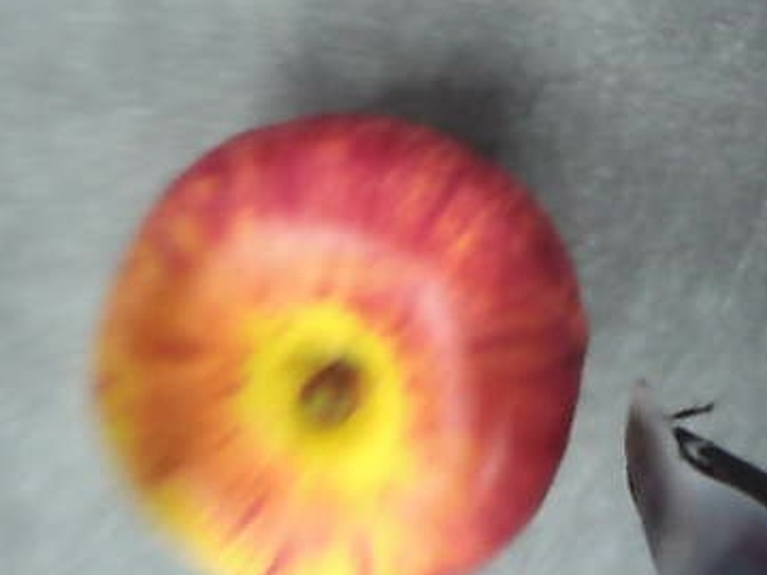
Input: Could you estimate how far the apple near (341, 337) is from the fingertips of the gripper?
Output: 0.016 m
